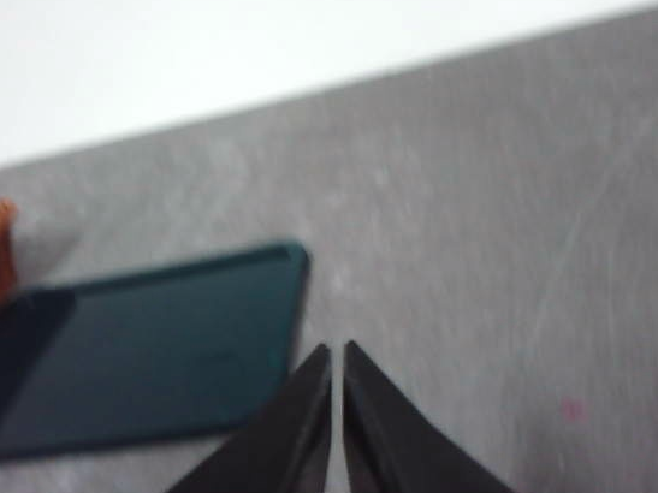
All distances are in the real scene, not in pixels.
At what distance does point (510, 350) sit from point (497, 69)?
1.357 feet

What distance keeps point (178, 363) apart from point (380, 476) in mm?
283

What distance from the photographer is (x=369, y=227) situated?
41.0 cm

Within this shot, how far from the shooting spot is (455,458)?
0.077 m

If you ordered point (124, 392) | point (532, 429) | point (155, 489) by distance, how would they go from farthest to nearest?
point (124, 392), point (155, 489), point (532, 429)

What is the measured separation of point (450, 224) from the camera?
1.264 feet

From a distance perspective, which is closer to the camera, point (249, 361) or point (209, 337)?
point (249, 361)

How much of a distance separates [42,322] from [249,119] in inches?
14.46

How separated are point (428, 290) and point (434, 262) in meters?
0.027

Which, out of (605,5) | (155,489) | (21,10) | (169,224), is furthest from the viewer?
(21,10)

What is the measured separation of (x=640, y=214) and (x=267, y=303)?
0.799 feet

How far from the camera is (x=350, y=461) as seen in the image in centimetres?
10.9

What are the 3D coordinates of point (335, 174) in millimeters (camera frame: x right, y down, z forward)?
(6, -66, 499)

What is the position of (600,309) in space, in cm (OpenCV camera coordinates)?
(14.2, 3.3, 28.5)

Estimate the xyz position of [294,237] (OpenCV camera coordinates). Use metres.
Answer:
(-0.028, -0.007, 0.429)

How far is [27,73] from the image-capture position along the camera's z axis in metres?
0.726

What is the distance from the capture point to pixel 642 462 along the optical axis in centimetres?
21.7

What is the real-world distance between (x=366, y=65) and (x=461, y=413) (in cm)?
52.4

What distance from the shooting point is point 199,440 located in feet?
0.953

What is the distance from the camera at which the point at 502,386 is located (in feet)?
0.865

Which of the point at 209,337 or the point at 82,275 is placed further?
the point at 82,275

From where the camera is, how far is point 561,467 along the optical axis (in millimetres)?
225

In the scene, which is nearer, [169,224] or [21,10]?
[169,224]
